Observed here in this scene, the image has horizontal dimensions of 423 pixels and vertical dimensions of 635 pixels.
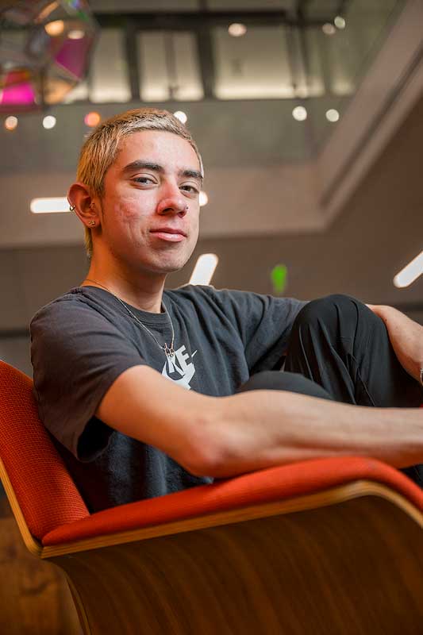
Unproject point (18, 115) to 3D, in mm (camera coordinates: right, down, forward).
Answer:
(-1493, -1563, 5484)

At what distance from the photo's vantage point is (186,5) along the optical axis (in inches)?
223

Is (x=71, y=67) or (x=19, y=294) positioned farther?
(x=19, y=294)

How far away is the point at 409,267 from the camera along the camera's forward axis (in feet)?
21.3

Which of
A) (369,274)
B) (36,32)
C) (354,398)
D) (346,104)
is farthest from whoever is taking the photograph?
(369,274)

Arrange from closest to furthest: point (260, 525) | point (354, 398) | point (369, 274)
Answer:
point (260, 525) < point (354, 398) < point (369, 274)

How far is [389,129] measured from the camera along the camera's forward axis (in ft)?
16.7

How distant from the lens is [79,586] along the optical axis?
0.99 metres

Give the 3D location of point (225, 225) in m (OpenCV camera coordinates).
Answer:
(0.12, -0.76, 5.84)

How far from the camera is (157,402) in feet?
2.64

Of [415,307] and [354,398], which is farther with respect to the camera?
[415,307]

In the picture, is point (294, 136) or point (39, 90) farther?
point (294, 136)

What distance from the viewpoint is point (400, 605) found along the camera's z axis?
77 cm

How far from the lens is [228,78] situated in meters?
5.71

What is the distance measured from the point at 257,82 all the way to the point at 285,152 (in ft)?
1.98

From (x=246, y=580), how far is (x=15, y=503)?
0.36 meters

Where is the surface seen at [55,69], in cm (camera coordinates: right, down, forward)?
(-90, -142, 407)

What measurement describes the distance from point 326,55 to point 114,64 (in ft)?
5.45

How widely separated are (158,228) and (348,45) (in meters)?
4.54

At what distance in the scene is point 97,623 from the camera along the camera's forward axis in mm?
1003

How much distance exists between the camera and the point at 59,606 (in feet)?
7.27

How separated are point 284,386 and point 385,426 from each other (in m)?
0.12

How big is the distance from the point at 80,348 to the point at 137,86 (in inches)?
198
